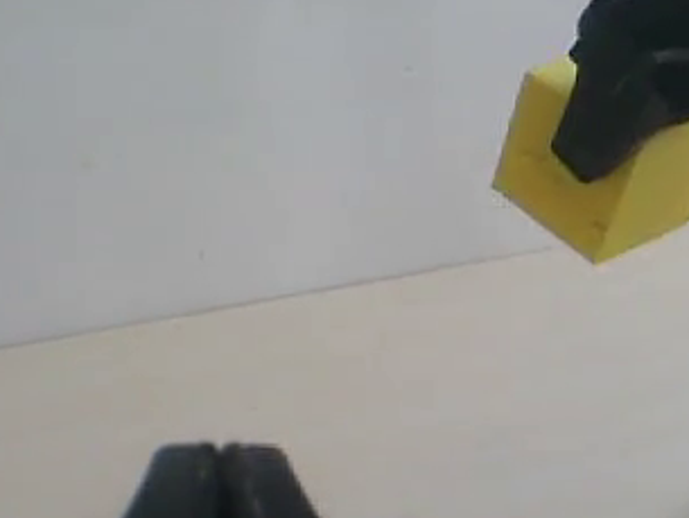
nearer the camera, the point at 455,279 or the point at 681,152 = the point at 681,152
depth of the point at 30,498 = 60.0 centimetres
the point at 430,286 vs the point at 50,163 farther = the point at 430,286
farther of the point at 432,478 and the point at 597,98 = the point at 432,478
